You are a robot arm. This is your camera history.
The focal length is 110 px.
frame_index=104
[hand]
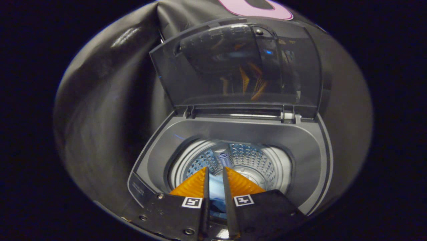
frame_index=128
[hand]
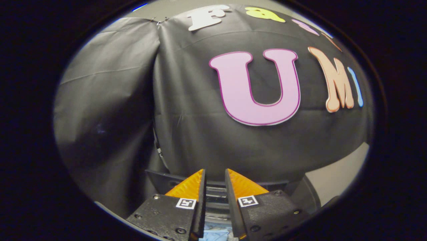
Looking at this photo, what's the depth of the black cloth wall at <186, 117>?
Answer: The photo places the black cloth wall at <186, 117> at a depth of 339mm.
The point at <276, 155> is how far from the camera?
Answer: The point at <276, 155> is at a depth of 281mm.
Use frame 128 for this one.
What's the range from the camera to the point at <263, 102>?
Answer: From the lens, the point at <263, 102> is about 280mm away.
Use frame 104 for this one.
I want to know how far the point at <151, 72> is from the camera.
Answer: The camera sees the point at <151, 72> at a depth of 301mm.
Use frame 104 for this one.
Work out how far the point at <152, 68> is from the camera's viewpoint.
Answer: Measured from the camera, the point at <152, 68> is 297mm away.
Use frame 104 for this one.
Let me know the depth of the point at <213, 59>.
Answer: Measured from the camera, the point at <213, 59> is 228mm away.
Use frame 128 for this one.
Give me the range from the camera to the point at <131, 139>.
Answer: From where the picture was taken, the point at <131, 139> is about 284mm away.
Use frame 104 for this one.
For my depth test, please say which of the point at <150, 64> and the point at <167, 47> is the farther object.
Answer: Of the pair the point at <150, 64> and the point at <167, 47>, the one farther out is the point at <150, 64>.
